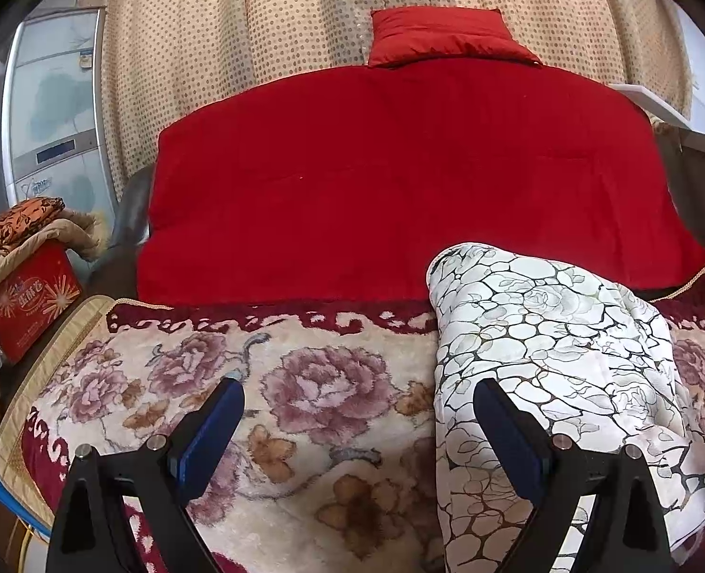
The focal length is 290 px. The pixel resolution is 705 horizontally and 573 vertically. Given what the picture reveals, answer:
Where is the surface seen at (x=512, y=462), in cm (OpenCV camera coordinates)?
(5.0, 5.5, 6.8)

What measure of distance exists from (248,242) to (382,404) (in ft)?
1.277

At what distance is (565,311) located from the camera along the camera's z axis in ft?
0.610

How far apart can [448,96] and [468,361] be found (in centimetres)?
51.6

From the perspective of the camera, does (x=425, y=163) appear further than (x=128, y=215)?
No

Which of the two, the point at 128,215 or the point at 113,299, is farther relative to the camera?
the point at 128,215

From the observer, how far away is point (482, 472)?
0.381 ft

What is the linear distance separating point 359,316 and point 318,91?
49.0 centimetres

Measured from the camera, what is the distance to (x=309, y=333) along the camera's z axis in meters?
0.361

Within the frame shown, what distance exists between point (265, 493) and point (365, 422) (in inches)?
4.30

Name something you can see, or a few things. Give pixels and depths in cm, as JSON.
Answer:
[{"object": "sofa", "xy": [326, 399], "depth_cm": 26.8}, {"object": "red cover", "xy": [396, 181], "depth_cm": 47.5}]

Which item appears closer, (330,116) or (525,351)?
(525,351)

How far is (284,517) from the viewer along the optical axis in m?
0.160

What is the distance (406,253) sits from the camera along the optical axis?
0.449m

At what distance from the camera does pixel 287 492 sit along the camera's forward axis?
18.0 cm

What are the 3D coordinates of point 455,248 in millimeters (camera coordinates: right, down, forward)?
(117, -44, 316)

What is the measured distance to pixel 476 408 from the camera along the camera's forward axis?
0.102 meters

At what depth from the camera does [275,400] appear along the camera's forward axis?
266 millimetres
